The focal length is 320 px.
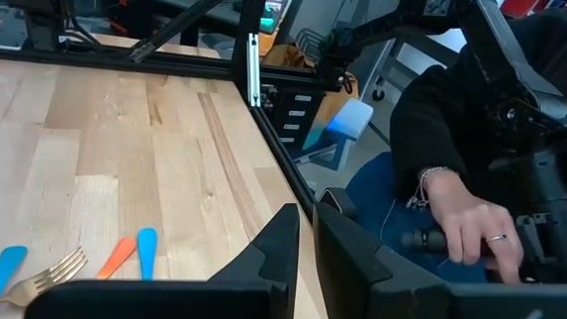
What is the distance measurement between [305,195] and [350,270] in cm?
39.8

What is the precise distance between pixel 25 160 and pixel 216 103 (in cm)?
32.2

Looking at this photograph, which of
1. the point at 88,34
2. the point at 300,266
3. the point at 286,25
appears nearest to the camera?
the point at 300,266

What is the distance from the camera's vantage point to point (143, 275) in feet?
1.00

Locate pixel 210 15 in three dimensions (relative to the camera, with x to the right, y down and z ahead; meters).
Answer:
(-0.204, -0.400, 0.881)

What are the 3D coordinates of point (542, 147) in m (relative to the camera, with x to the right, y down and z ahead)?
(0.235, -0.011, 0.295)

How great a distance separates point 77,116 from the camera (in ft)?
1.53

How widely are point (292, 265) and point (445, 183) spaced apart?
0.39m

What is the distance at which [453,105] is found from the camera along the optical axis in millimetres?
529

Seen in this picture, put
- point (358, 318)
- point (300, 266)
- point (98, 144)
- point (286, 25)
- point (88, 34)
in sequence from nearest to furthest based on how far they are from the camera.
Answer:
point (358, 318) < point (300, 266) < point (98, 144) < point (88, 34) < point (286, 25)

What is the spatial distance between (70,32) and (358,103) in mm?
838

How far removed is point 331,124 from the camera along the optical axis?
972mm

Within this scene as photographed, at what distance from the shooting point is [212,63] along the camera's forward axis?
28.27 inches

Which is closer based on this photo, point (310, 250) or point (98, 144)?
point (310, 250)

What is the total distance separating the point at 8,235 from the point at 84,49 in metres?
0.43

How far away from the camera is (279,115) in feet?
2.65

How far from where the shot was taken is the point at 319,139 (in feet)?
3.68

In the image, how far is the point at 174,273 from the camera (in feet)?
1.05

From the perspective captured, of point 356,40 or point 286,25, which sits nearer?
point 356,40

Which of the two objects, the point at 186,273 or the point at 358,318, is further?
the point at 186,273

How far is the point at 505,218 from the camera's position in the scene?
1.041 feet

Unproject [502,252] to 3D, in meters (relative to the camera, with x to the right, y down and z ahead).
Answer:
(0.203, 0.086, 0.301)

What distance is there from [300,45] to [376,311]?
1.40 m
